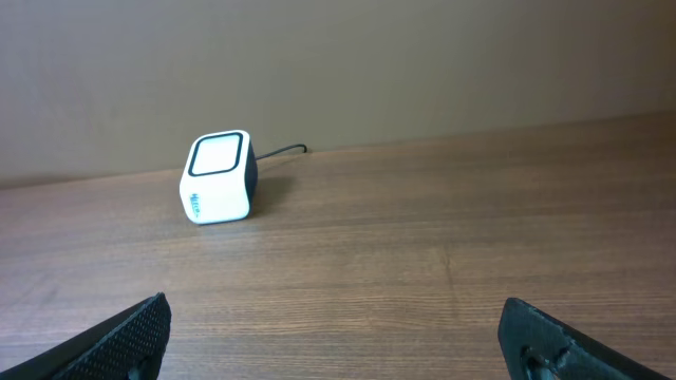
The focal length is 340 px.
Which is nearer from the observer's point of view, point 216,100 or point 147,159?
point 216,100

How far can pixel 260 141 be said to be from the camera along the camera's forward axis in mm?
631

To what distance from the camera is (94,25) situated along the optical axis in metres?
0.55

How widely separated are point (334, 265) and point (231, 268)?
0.380ft

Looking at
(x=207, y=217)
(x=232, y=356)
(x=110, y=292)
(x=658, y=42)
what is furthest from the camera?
(x=658, y=42)

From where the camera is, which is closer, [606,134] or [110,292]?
[110,292]

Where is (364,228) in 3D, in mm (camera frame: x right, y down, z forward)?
(36, 47, 406)

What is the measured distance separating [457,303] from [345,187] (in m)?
0.24

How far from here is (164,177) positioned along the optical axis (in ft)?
2.07

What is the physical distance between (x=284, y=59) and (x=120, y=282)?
394mm

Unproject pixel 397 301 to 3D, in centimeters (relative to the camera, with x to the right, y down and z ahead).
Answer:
(5.6, 10.1, 30.7)

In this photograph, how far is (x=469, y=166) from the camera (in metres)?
0.49

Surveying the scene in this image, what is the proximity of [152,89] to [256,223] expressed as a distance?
13.41 inches

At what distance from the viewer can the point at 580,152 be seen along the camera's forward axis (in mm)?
479

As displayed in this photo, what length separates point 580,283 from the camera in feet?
0.96

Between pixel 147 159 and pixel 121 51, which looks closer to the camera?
pixel 121 51

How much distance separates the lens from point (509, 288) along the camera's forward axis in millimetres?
299

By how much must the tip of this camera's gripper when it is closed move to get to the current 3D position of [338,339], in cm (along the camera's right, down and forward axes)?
(0.3, 8.9, 18.7)

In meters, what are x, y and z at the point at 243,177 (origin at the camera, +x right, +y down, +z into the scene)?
(-0.119, -0.014, 0.446)

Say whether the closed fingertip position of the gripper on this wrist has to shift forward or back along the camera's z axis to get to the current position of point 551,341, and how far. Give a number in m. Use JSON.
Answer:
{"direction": "back", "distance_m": 0.022}

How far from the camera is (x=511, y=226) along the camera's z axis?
0.37m

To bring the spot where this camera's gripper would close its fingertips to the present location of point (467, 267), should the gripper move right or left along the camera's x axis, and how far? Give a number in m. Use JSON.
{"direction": "right", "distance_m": 0.128}

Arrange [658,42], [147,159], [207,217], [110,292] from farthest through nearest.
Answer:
[147,159] → [658,42] → [207,217] → [110,292]

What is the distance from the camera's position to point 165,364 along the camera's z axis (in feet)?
0.94

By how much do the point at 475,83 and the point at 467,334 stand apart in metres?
0.42

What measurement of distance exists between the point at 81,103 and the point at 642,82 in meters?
0.95

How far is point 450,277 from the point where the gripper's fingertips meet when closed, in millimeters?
256
